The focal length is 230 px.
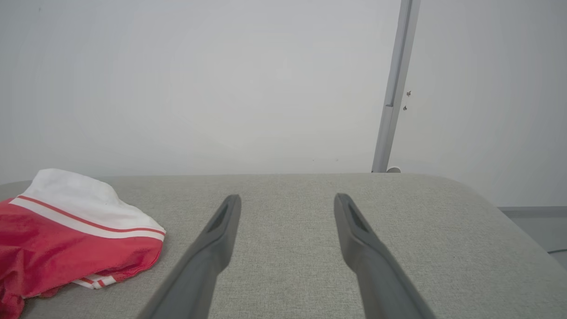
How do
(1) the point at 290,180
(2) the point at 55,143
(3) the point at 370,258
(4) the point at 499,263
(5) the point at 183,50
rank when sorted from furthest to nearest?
(2) the point at 55,143
(5) the point at 183,50
(1) the point at 290,180
(4) the point at 499,263
(3) the point at 370,258

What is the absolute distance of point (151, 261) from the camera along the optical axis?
258 millimetres

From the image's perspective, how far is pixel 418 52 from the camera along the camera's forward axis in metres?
0.562

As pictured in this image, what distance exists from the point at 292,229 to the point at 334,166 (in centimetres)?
36.9

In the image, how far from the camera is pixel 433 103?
2.036 feet

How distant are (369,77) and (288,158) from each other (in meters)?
0.284

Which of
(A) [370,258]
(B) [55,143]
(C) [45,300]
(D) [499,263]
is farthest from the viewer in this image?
(B) [55,143]

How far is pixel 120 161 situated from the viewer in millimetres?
628

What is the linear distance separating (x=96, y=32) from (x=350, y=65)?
1.897 feet

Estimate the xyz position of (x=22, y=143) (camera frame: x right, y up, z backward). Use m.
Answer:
(-0.731, 0.044, -0.604)

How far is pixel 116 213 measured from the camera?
276 millimetres

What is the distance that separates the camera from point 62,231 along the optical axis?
0.790ft

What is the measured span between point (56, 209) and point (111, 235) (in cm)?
6.5

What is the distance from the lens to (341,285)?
243 millimetres

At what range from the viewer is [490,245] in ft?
0.976

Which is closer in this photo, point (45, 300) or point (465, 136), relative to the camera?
point (45, 300)

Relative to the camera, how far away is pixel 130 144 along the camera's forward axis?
60.8cm

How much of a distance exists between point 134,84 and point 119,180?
238 millimetres

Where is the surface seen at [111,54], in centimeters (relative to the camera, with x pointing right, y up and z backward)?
(-39.5, 24.2, -51.3)

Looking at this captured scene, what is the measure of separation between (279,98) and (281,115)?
0.138 feet

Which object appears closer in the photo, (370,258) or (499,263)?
(370,258)

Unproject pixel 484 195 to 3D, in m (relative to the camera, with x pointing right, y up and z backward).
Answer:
(0.674, -0.121, -0.756)

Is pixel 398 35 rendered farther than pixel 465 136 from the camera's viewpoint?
No
